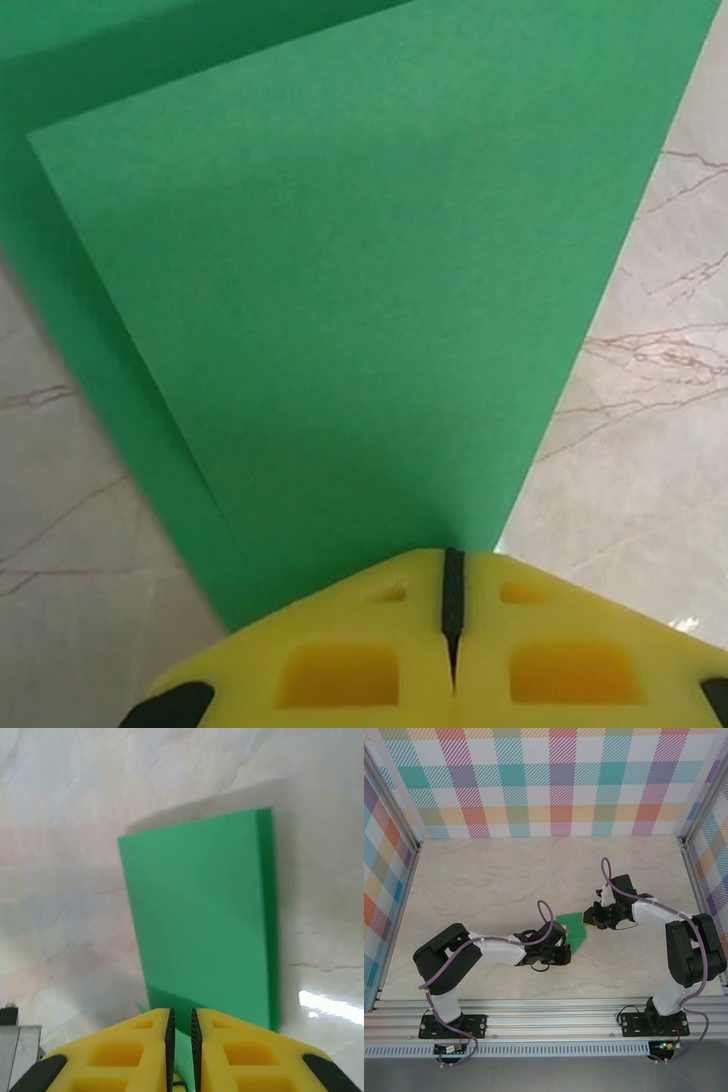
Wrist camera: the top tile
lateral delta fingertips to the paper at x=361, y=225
10 mm left
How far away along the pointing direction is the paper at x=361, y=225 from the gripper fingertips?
10 mm
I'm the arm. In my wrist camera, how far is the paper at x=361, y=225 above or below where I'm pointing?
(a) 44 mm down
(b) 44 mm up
(b)
